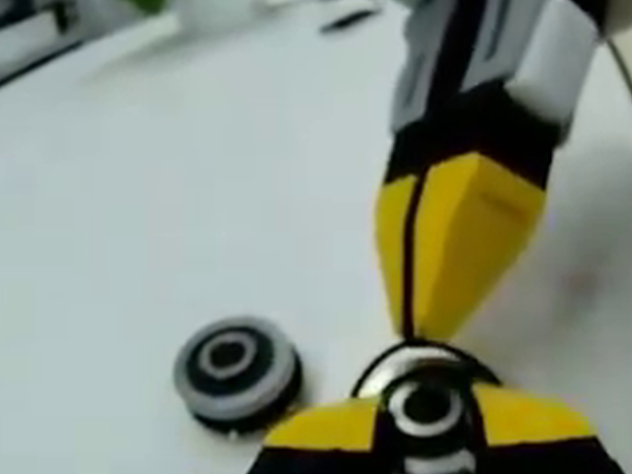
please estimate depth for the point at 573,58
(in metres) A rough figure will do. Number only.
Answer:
0.11
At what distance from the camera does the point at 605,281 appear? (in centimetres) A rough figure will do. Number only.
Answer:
17
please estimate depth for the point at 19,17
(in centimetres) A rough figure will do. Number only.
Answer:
225
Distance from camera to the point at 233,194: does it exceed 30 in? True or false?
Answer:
false
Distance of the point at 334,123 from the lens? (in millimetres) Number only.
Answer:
345
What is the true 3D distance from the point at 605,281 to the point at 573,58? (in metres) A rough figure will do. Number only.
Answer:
0.10
